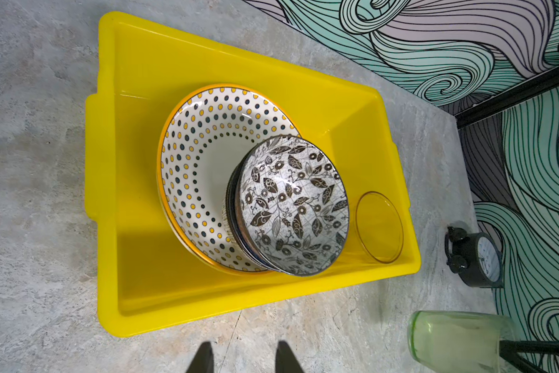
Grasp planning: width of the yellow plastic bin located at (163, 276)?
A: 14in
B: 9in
B
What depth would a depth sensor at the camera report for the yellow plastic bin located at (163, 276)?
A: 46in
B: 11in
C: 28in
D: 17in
B
